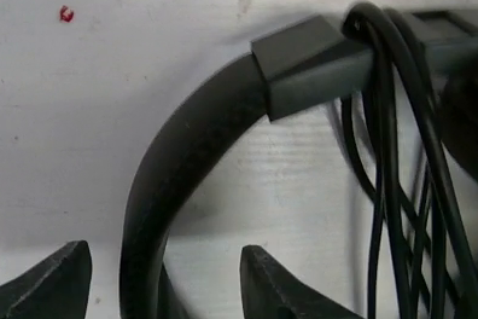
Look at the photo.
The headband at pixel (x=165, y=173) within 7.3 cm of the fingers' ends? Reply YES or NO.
YES.
